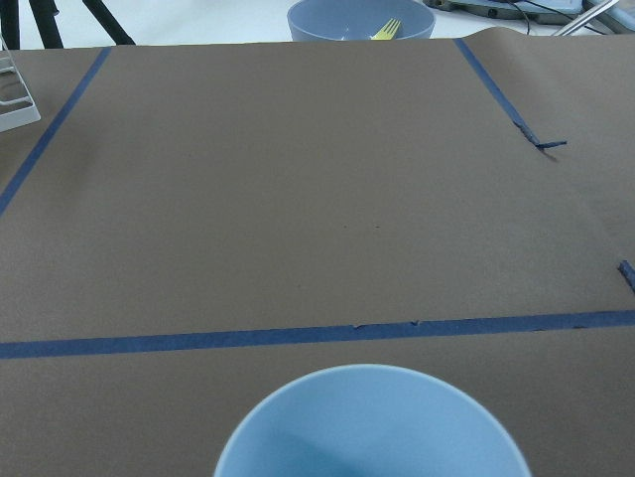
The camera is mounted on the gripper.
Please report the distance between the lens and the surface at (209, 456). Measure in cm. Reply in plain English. The z-distance from the camera to the surface at (209, 456) is 19.9 centimetres.
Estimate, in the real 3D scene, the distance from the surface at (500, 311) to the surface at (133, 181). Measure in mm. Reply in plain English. The vector from the surface at (500, 311) to the surface at (133, 181) has a length of 264 millimetres.
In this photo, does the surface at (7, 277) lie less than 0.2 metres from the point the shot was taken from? no
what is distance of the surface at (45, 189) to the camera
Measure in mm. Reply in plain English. The surface at (45, 189) sits 333 millimetres from the camera.
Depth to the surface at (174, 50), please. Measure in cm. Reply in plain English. From the lens, the surface at (174, 50) is about 51.0 centimetres away.
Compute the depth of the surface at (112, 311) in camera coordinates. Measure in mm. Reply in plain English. From the viewpoint of this photo, the surface at (112, 311) is 255 millimetres away.
